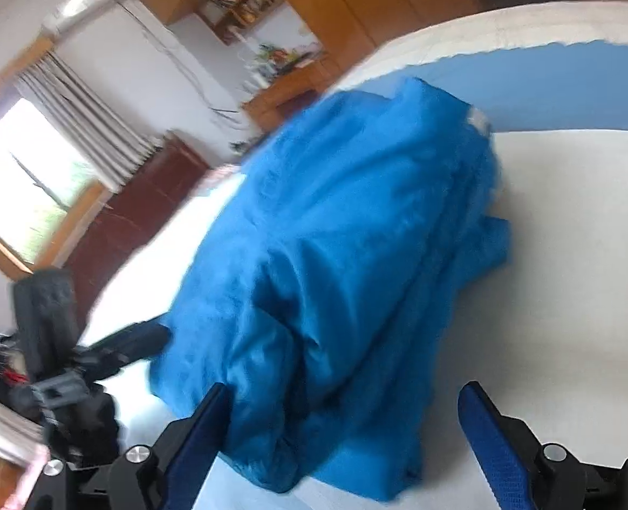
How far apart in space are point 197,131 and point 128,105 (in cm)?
62.9

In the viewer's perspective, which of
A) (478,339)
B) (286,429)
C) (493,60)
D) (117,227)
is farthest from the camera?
(117,227)

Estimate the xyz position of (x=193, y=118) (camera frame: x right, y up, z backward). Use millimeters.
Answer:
(-973, 1111, -2392)

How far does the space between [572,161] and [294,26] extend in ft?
9.379

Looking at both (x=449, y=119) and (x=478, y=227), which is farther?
(x=478, y=227)

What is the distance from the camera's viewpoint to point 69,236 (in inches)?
71.64

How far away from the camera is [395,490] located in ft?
0.368

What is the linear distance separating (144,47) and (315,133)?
9.317 ft

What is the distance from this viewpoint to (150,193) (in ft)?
6.898

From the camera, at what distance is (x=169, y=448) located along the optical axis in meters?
0.070

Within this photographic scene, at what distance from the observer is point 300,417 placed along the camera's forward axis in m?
0.101

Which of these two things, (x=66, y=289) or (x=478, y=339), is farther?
(x=66, y=289)

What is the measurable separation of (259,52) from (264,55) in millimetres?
57

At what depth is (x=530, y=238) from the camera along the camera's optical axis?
6.69 inches

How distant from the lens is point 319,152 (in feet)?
0.590

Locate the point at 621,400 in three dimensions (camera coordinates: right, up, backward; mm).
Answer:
(129, -57, -84)

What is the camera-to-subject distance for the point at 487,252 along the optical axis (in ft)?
0.523

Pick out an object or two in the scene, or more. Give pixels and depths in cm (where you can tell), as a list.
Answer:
- window (21,181)
- jacket (345,263): 11.2 cm
